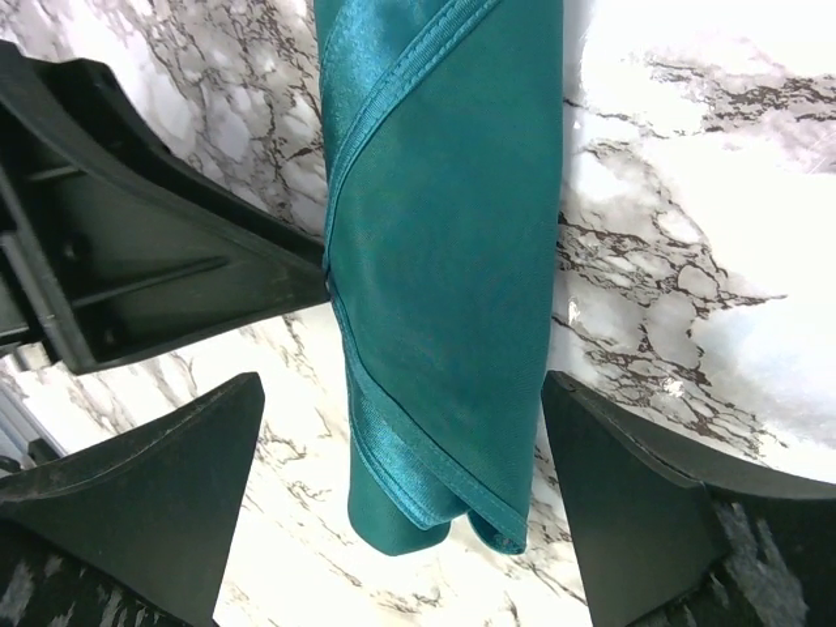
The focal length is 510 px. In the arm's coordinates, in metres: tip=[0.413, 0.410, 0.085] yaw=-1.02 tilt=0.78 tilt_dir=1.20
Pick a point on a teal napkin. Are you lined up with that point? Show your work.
Teal napkin: at (442, 103)
Spot straight below the gripper: (438, 359)
Error right in the picture ~ 0.000 m
Error up in the picture ~ 0.079 m
Picture right, in the arm's axes = (cos(yaw), sin(yaw)) = (cos(-1.02), sin(-1.02)) = (0.523, -0.852)
Picture up, in the arm's axes = (-sin(yaw), cos(yaw)) = (0.852, 0.523)
Move = error right * picture right + error up * picture up = 0.000 * (0.523, -0.852) + 0.079 * (0.852, 0.523) = (0.067, 0.041) m
Goal = tip + move = (0.413, 0.410) + (0.067, 0.041) = (0.480, 0.451) m
Distance to move = sqrt(0.067**2 + 0.041**2) = 0.079 m
Lined up (within 0.02 m)? 0.079 >= 0.02, so no
